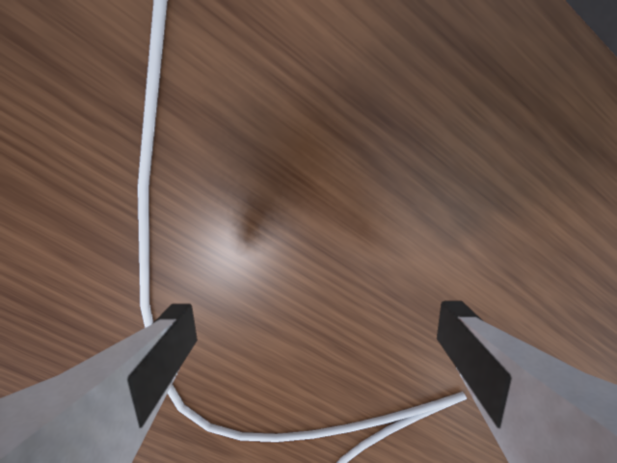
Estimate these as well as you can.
(1) As seen in the photo, which lies farther from the camera: the spot at pixel <458, 452> or the spot at pixel <203, 194>?
Solution: the spot at pixel <458, 452>
(2) Please give distance of the spot at pixel <61, 299> from the spot at pixel <146, 27>. (in inches)
Solution: ~5 inches
(3) what depth is the spot at pixel <222, 111> at
(in inches)
Solution: ~4 inches
(4) Camera distance of the spot at pixel <388, 6> in inches?
Solution: ~4 inches
(5) Would you say the spot at pixel <412, 134> lies more than 2 inches from where the camera is? (yes/no)
Solution: yes
